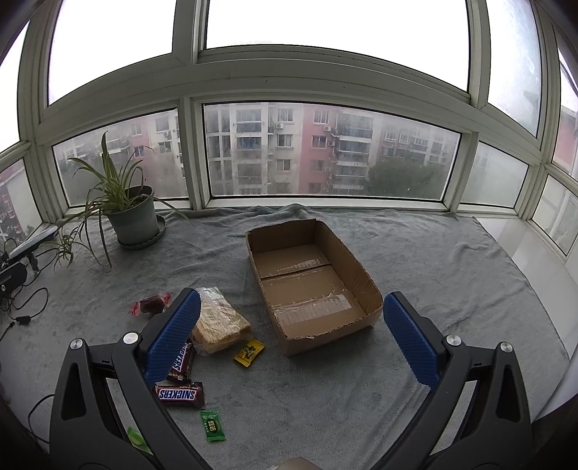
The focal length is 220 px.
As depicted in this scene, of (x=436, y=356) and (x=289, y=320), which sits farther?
(x=289, y=320)

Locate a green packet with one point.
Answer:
[213, 425]

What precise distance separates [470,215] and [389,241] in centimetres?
51.6

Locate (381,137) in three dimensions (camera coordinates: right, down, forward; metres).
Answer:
(0.269, -0.268, 0.578)

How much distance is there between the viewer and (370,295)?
0.343 meters

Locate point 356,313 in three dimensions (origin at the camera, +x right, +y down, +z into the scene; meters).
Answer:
(0.113, 0.146, 0.351)

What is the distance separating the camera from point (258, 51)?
0.410 metres

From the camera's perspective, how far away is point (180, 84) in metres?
0.392

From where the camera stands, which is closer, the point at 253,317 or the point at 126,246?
the point at 253,317

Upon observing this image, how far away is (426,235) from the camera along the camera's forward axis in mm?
567

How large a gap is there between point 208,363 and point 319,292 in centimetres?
22.9

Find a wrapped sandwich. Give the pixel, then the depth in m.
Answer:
(219,320), 0.289 m

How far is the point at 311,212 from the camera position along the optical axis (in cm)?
62.8

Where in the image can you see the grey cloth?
(434, 260)

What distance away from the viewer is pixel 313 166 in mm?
621

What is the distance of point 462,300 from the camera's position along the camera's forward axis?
362 millimetres

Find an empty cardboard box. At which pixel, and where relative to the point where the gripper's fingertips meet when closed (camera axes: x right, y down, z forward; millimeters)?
(311, 280), offset (41, 63, 290)

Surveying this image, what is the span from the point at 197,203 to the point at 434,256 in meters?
0.659

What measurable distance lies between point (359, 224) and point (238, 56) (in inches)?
21.47

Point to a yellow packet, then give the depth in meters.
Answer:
[248,353], 0.286 meters

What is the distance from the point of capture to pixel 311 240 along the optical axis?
0.511 meters

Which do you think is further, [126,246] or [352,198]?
[352,198]
